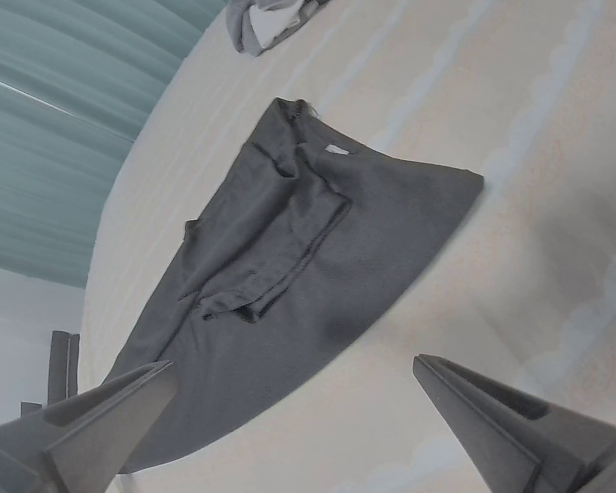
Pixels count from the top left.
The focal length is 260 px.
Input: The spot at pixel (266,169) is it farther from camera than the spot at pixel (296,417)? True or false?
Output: true
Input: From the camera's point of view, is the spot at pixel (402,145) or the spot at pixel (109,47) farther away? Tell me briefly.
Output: Probably the spot at pixel (109,47).
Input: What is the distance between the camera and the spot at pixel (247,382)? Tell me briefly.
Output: Maybe 17.1 centimeters.
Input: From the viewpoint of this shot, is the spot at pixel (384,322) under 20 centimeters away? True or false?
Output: true
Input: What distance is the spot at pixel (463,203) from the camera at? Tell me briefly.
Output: Looks like 11.7 centimeters.
